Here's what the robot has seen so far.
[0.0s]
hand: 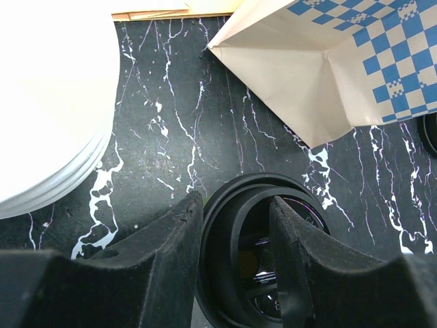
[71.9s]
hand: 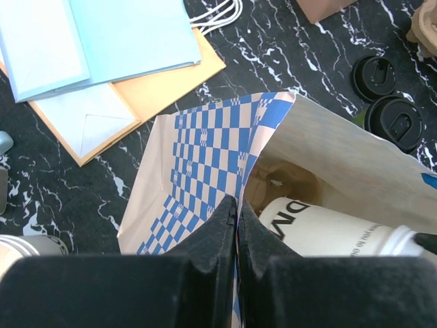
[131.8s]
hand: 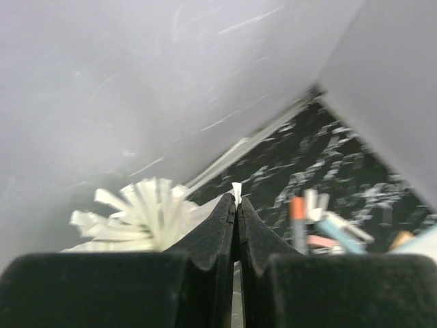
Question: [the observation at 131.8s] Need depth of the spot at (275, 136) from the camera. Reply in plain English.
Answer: The spot at (275, 136) sits about 64.6 cm away.

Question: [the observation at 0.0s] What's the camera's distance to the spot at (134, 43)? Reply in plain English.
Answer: Its depth is about 25.8 cm.

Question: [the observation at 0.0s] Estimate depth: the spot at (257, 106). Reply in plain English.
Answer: Roughly 29.7 cm from the viewpoint.

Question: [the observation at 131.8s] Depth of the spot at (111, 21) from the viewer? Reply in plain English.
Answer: About 21.2 cm.

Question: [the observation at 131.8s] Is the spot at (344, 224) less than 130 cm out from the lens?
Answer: yes

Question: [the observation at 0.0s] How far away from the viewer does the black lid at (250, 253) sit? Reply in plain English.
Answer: It's 14.8 cm away.

